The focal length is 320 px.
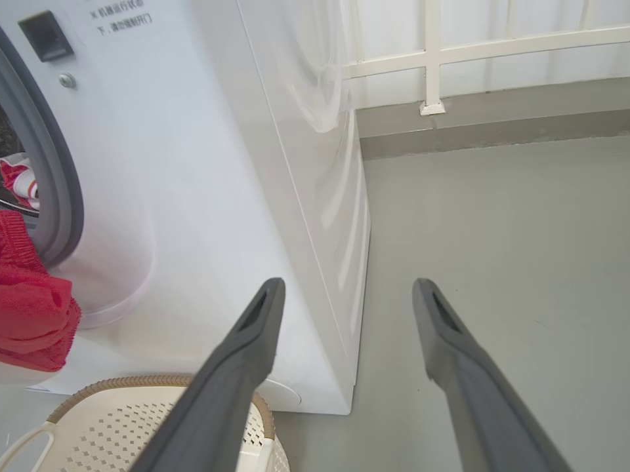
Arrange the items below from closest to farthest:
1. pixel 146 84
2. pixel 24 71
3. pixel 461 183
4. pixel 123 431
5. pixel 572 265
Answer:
1. pixel 146 84
2. pixel 24 71
3. pixel 123 431
4. pixel 572 265
5. pixel 461 183

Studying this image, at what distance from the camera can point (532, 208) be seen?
0.655 m

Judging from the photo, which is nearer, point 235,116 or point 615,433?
point 235,116

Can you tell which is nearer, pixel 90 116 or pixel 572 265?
pixel 90 116

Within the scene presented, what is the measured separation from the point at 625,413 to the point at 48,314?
612mm

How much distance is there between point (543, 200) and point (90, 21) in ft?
2.601

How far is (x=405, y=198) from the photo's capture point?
0.783 metres

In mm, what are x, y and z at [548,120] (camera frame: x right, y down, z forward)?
(620, -307, 803)

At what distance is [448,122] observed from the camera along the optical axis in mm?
898

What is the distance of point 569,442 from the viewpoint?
0.347 metres

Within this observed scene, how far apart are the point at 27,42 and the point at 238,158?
131 millimetres

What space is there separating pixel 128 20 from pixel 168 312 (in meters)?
0.241

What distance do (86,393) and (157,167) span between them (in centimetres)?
35.7

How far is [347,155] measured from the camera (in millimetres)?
467

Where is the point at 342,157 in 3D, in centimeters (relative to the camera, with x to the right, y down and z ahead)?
(3.6, -10.4, 42.4)

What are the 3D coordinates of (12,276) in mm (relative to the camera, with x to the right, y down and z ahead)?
(-229, 31, 251)

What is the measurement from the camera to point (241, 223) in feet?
0.709

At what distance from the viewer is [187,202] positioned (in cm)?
21.1

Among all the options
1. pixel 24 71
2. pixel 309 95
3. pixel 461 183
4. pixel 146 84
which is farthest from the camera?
pixel 461 183

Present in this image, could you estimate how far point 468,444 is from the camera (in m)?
0.061

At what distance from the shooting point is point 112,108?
0.632ft

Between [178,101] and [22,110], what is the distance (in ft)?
0.393

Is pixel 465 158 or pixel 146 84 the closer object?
pixel 146 84
